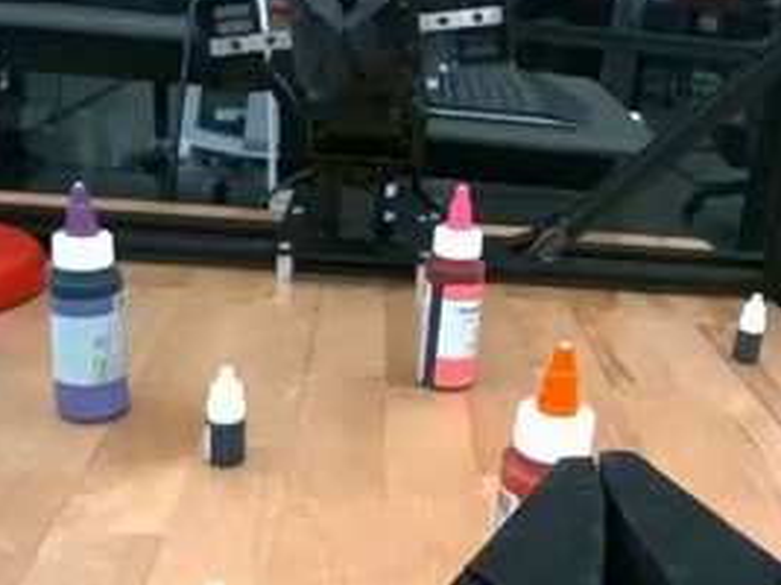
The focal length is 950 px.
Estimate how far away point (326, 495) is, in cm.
44.8
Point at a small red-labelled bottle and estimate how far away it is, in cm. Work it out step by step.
Position in the image: (457, 270)
Endpoints: (448, 390), (455, 191)
Size in pixels = √((455 − 448)² + (390 − 191)²) = 199 px
Physical size ≈ 11.9 cm
Distance from the camera = focal length × physical size ÷ size in pixels = 950 × 11.9 ÷ 199 = 56.8 cm
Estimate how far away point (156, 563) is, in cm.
38.6
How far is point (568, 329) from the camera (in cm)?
69.8
